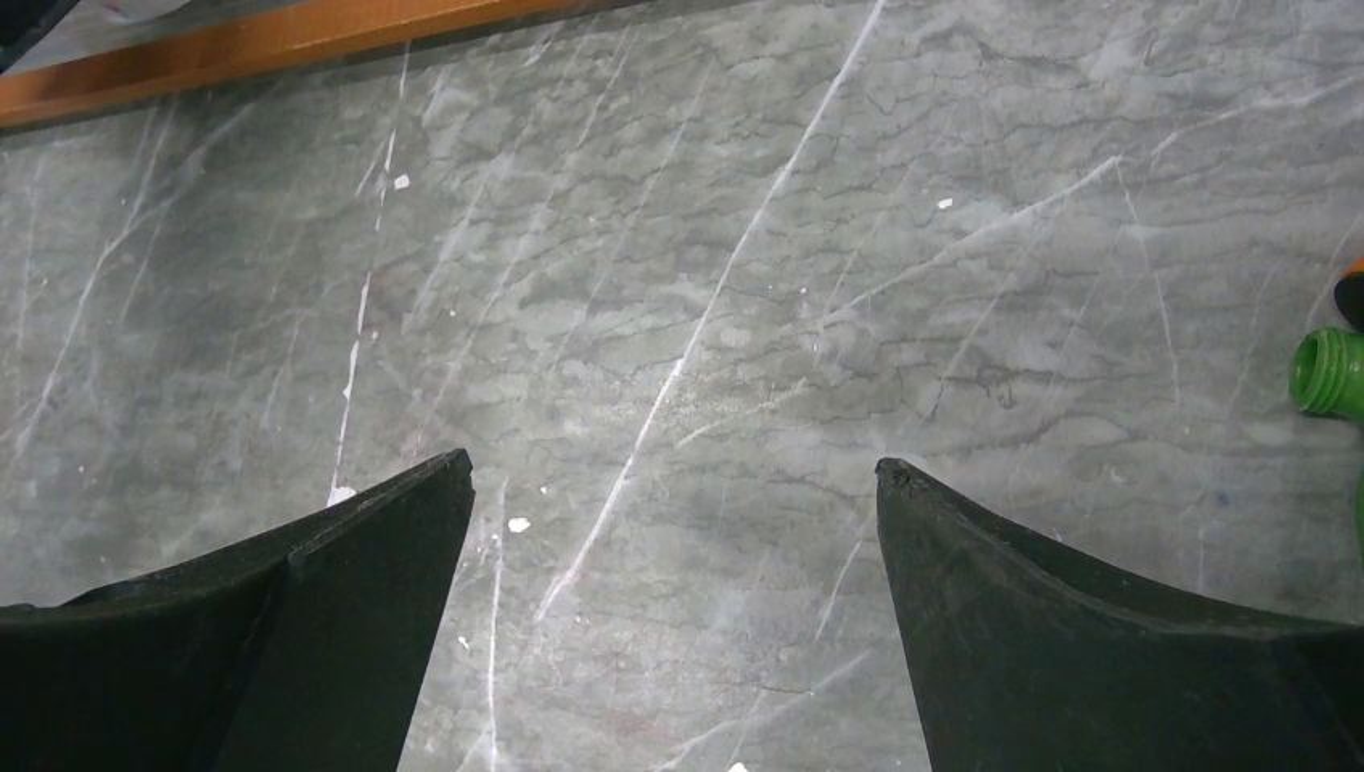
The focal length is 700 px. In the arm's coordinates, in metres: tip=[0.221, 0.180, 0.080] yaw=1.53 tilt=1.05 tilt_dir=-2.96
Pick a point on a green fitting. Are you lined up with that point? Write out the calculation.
Green fitting: pixel (1327, 361)
Spot straight below the gripper: (758, 472)
Offset right in the picture: about 0.138 m
Offset up in the picture: about 0.025 m
Picture right, in the arm's axes = (cos(yaw), sin(yaw)) = (cos(1.53), sin(1.53)) = (0.041, 0.999)
Picture up, in the arm's axes = (-sin(yaw), cos(yaw)) = (-0.999, 0.041)
Move = offset right * picture right + offset up * picture up = 0.138 * (0.041, 0.999) + 0.025 * (-0.999, 0.041) = (-0.019, 0.139) m
New position = tip + move = (0.221, 0.180) + (-0.019, 0.139) = (0.202, 0.319) m
Distance to move = sqrt((-0.019)^2 + 0.139^2) = 0.140 m
Lined up (within 0.02 m)? 0.140 >= 0.02, so no
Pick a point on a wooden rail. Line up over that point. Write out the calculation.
Wooden rail: pixel (87, 89)
Spot straight below the gripper: (758, 472)
Offset right in the picture: about -0.294 m
Offset up in the picture: about 0.166 m
Picture right, in the arm's axes = (cos(yaw), sin(yaw)) = (cos(1.53), sin(1.53)) = (0.041, 0.999)
Picture up, in the arm's axes = (-sin(yaw), cos(yaw)) = (-0.999, 0.041)
Move = offset right * picture right + offset up * picture up = -0.294 * (0.041, 0.999) + 0.166 * (-0.999, 0.041) = (-0.178, -0.287) m
New position = tip + move = (0.221, 0.180) + (-0.178, -0.287) = (0.043, -0.107) m
Distance to move = sqrt((-0.178)^2 + (-0.287)^2) = 0.338 m
Lined up already (within 0.02 m)? 0.338 >= 0.02, so no
